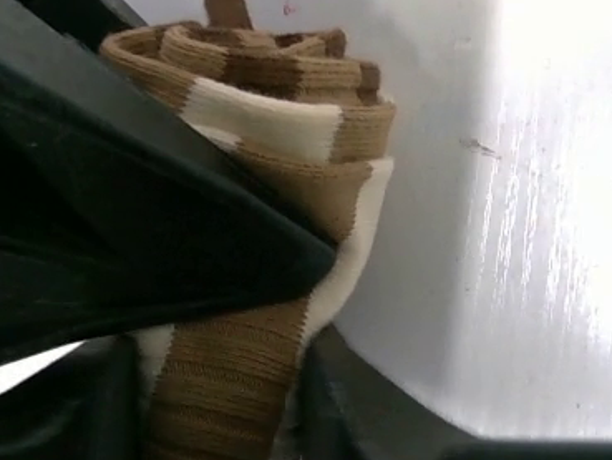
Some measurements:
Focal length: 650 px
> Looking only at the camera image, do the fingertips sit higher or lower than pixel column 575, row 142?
Lower
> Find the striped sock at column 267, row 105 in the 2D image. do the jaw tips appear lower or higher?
Lower
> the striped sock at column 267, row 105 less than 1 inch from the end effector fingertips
No
